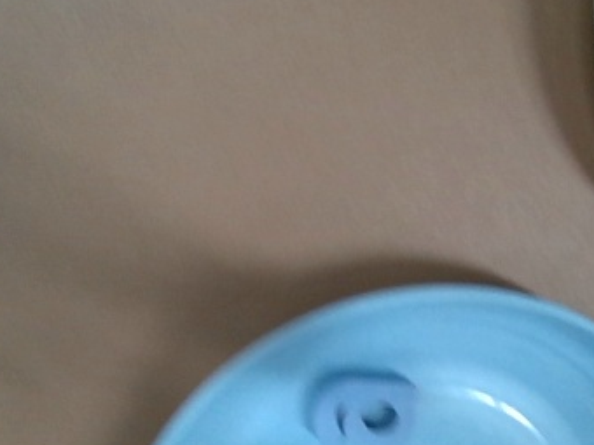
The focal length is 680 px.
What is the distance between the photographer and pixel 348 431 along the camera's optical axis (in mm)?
215

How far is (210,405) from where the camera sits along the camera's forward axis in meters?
0.20

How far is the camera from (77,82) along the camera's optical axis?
20.7 cm

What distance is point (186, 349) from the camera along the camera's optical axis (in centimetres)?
22.0

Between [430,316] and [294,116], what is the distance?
0.07 metres

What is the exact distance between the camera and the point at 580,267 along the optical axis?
0.736ft

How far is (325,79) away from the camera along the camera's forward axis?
0.21 meters

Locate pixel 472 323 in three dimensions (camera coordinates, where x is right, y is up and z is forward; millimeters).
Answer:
(55, -32, 209)

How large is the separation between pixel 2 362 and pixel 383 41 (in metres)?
0.16

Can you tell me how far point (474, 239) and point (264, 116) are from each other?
0.08m

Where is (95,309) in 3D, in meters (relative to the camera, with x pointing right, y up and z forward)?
(-0.063, -0.028, 0.216)

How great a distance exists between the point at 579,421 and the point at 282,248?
117 millimetres

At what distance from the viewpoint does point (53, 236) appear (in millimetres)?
213

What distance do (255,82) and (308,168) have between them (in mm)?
31

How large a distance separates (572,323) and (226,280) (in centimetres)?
10.9

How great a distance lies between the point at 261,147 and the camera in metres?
0.21

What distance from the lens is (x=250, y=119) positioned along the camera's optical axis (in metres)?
0.21

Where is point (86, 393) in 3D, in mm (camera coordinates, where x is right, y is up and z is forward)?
(-67, -55, 220)
